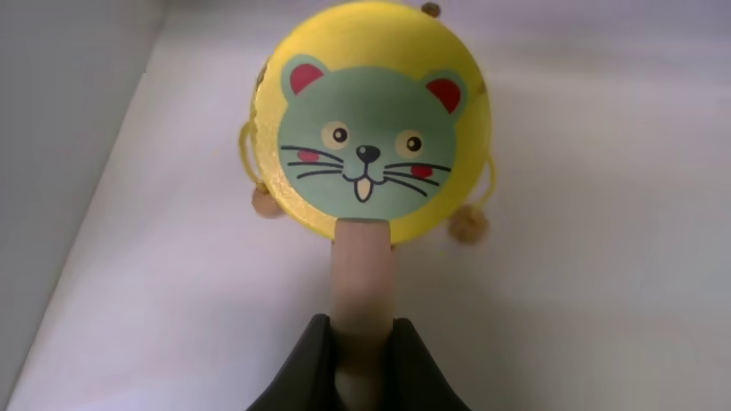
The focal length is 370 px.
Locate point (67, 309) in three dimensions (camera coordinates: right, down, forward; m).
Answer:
(-0.102, 0.034, 0.126)

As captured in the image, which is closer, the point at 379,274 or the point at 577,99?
the point at 379,274

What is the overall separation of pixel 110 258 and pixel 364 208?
0.330ft

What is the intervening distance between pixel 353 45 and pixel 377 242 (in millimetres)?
47

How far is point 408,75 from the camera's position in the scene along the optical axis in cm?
8.9

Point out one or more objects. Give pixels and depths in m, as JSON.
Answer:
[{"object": "rattle drum", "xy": [368, 120], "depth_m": 0.089}]

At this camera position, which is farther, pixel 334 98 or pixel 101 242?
pixel 101 242

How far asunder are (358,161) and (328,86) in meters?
0.019

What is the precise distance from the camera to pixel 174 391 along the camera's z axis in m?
0.116

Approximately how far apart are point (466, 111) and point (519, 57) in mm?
95

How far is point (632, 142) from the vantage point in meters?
0.147

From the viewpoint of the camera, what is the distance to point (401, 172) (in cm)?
9.0

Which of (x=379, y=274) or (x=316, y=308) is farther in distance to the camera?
(x=316, y=308)

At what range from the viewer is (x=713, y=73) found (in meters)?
0.158

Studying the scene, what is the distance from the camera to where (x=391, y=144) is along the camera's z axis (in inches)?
3.52

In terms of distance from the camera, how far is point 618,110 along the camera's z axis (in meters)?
0.153

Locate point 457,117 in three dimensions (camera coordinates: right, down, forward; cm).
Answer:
(2.3, -2.3, 9.2)

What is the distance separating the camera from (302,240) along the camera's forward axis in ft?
0.432
